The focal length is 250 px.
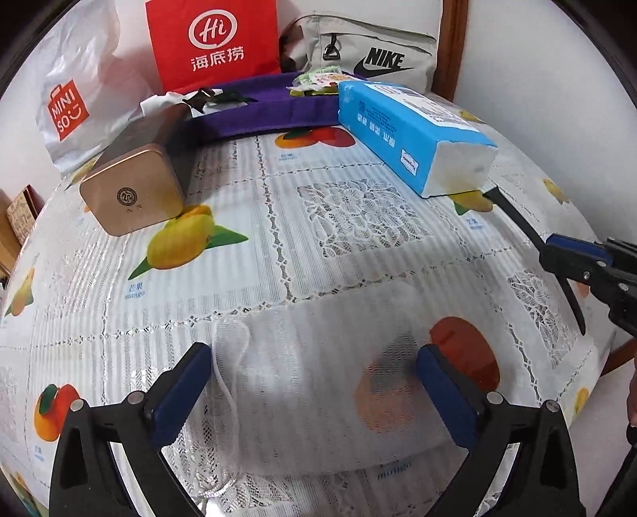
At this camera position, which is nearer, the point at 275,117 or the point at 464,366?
the point at 464,366

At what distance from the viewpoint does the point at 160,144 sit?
0.406 feet

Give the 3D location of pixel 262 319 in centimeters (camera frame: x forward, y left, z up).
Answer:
(12.1, 2.6, -2.2)

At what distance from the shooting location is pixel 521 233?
16.0cm

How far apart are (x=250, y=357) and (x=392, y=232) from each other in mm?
115

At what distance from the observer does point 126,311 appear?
0.390 ft

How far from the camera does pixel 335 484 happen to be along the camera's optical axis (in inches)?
3.03

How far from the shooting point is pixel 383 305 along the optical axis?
125mm

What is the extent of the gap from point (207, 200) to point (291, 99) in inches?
5.87

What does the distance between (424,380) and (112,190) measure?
0.744 ft

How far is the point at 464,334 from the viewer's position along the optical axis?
0.376 ft

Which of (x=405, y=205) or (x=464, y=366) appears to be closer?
(x=464, y=366)

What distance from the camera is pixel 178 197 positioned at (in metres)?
0.155

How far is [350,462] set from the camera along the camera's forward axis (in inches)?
3.27

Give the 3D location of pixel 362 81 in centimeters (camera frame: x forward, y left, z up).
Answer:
(20.2, -5.3, 21.4)

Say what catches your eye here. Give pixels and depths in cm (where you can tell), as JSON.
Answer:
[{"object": "fruit-print tablecloth", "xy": [278, 206], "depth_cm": 16.7}, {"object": "purple cloth", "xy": [274, 103], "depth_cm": 21.1}, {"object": "sheer white mesh drawstring pouch", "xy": [318, 358]}, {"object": "gold-ended dark tin", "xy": [139, 175], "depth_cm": 12.6}, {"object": "red paper bag", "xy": [215, 39]}, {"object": "grey Nike bag", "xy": [370, 51]}]

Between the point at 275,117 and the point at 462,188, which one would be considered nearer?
the point at 462,188

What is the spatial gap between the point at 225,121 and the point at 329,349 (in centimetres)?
24.6
